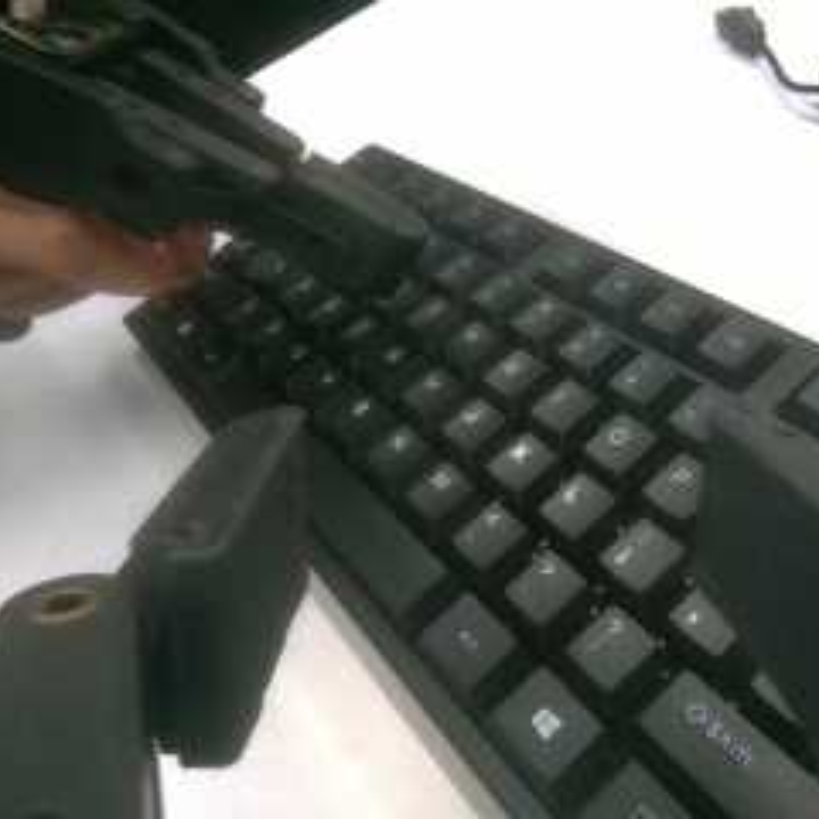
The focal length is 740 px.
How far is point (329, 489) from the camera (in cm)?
19.8
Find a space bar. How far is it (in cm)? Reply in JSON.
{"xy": [407, 585], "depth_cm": 17.0}
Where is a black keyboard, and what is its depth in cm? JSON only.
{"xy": [510, 394], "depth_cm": 19.7}
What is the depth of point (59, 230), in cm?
20.3
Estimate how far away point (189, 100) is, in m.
0.20
